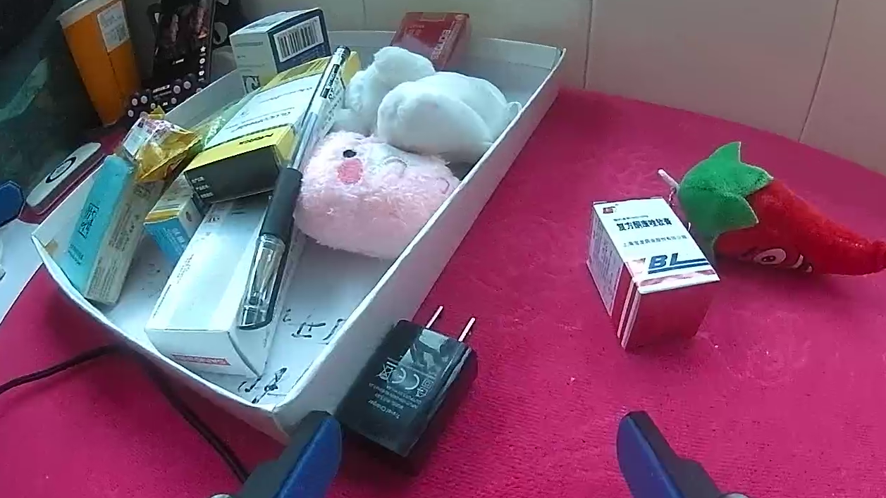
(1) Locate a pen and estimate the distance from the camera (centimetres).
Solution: (290, 189), 15 cm
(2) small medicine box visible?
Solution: yes
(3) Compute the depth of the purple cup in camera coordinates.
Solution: This photo doesn't show any purple cup.
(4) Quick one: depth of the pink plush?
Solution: approximately 15 cm
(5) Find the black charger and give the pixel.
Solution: (413, 385)
